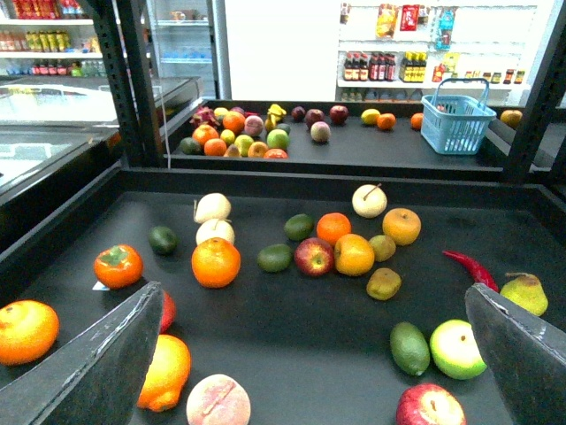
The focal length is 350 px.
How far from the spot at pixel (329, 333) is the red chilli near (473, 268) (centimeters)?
34.4 cm
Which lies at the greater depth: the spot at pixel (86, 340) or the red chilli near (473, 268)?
the red chilli near (473, 268)
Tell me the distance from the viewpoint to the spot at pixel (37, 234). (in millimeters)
744 mm
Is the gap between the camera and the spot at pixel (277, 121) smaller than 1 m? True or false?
false
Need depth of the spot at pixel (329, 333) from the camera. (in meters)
0.613 m
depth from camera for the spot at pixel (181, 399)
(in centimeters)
51.0 cm
